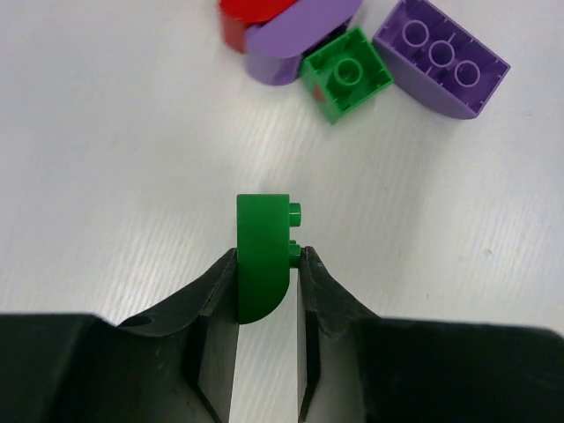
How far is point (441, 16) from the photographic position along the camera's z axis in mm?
159

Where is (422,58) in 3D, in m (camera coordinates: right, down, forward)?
(0.068, -0.075, 0.162)

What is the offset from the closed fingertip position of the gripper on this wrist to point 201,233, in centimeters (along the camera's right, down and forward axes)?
(-3.3, -0.9, 2.2)

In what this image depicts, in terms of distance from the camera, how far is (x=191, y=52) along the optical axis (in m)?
0.17

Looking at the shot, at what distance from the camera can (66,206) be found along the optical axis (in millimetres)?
165

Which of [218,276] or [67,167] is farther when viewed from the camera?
[67,167]

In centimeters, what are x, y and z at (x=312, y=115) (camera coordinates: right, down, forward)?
(1.7, -5.2, 17.6)

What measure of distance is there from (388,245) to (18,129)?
19.2 cm

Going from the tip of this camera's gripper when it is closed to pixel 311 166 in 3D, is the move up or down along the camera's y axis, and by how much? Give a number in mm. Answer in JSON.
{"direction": "up", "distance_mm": 42}

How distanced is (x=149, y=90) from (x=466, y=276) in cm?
19.1

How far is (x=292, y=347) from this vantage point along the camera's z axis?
0.18 m

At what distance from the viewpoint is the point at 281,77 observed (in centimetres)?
16.5

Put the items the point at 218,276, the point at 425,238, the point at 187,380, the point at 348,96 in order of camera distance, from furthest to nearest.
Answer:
the point at 425,238
the point at 348,96
the point at 218,276
the point at 187,380

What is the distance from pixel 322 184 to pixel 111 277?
115 millimetres

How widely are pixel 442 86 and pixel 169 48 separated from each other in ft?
0.44

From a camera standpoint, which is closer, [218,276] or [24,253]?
[218,276]

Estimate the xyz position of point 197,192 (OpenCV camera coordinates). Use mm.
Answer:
(-40, -12, 171)

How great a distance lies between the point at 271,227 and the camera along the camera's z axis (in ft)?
0.39

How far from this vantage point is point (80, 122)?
0.17 meters

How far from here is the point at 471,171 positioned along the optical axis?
0.604 feet

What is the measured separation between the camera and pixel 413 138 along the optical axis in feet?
0.59

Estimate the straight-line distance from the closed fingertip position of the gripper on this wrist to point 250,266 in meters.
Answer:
0.03

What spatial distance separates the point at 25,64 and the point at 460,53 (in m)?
0.21

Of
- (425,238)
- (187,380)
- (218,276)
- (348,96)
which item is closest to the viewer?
(187,380)

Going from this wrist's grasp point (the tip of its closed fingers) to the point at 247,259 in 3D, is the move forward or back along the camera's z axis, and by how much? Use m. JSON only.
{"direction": "back", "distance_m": 0.029}

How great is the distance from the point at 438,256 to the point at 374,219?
0.04 meters
